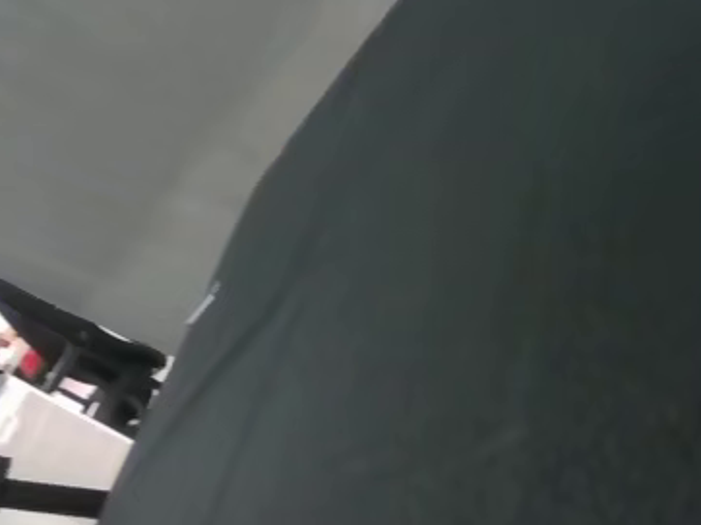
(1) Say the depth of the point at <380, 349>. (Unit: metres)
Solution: About 0.418 m from the camera.
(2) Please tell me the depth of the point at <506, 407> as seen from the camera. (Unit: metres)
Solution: I'd estimate 0.294 m.
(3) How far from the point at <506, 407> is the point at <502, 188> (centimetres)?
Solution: Best guess: 11.8 cm.
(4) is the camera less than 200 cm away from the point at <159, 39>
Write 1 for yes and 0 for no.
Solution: 1
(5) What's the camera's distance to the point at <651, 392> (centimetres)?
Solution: 23.6 cm or so.
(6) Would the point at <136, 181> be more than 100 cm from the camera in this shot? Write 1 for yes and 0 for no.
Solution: 1
